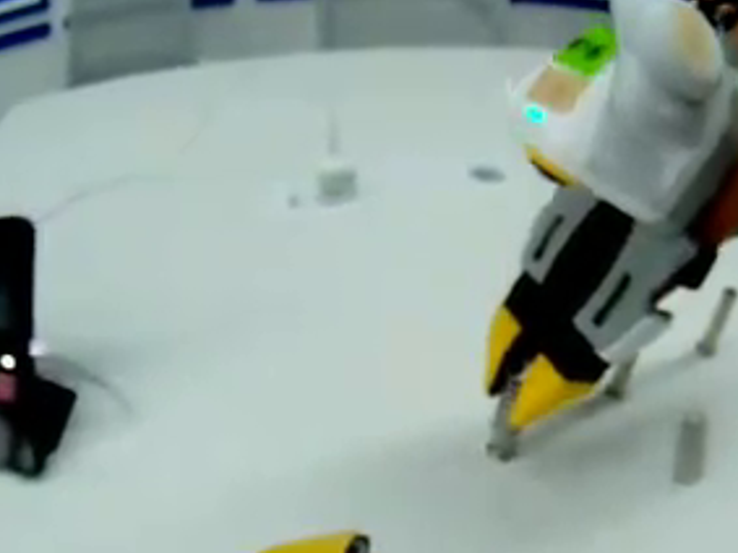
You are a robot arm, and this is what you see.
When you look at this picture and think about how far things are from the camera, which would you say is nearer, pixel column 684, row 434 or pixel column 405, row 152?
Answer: Pixel column 684, row 434.
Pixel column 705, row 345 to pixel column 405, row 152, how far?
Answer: About 396 millimeters.
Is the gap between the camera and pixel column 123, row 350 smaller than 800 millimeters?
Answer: Yes.
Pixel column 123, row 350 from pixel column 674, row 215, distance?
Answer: About 357 millimeters.
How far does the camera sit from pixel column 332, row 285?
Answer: About 428 millimeters.
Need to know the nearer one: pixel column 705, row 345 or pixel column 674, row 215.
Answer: Pixel column 674, row 215.
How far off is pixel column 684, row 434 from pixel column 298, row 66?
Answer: About 860 millimeters.
